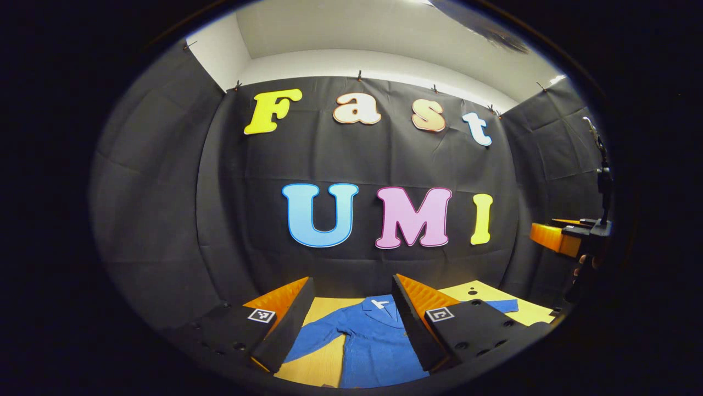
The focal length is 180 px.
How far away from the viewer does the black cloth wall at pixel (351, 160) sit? It's roughly 74.5 centimetres from the lens.
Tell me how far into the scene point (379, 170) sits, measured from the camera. About 74.6 centimetres from the camera.
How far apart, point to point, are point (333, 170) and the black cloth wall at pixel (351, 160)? ~9.7 centimetres
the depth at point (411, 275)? 74.5 centimetres or so.
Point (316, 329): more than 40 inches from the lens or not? No
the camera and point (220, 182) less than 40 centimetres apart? No
